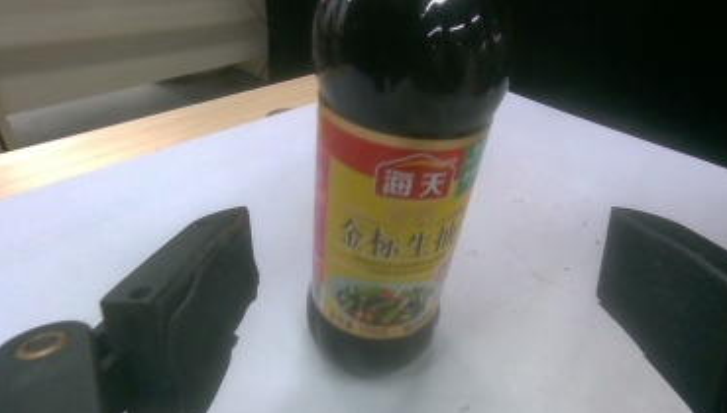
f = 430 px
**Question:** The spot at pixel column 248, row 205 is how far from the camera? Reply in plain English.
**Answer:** Roughly 30.4 cm from the viewpoint.

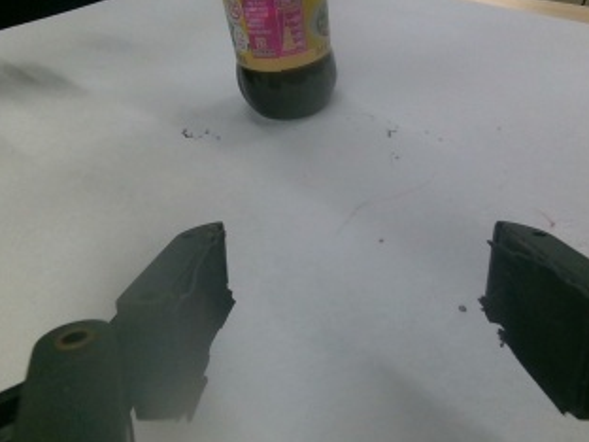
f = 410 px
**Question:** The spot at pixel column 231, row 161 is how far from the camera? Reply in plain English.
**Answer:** Roughly 24.2 cm from the viewpoint.

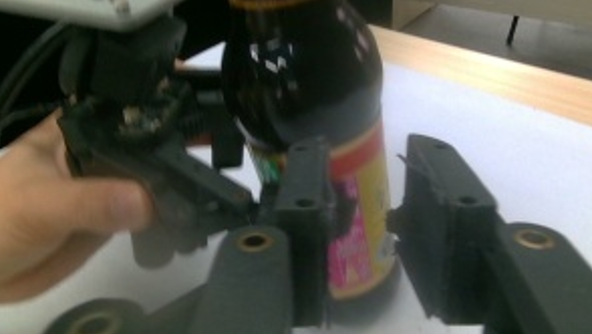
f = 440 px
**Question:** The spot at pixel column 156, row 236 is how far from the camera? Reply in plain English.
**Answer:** Roughly 19.4 cm from the viewpoint.

